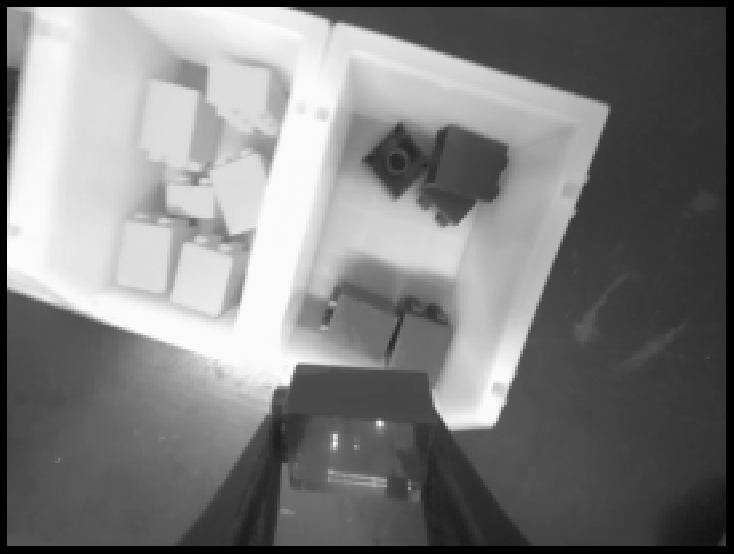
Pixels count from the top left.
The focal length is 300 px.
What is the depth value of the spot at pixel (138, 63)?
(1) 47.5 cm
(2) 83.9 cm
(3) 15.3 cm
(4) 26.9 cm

(3)

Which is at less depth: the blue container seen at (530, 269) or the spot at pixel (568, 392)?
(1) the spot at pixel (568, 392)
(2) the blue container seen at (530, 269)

(2)

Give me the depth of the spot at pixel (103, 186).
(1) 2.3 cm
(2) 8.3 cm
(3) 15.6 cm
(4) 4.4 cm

(3)

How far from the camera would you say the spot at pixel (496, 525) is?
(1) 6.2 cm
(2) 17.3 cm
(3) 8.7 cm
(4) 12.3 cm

(1)

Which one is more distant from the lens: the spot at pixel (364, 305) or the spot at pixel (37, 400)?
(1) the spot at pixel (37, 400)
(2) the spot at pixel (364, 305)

(1)

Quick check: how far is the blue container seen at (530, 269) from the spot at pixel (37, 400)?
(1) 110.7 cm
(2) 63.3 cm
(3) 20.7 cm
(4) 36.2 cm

(4)

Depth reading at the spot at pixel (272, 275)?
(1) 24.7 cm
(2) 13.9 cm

(2)

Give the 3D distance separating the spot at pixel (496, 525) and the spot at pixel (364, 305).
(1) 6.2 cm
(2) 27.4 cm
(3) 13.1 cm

(3)

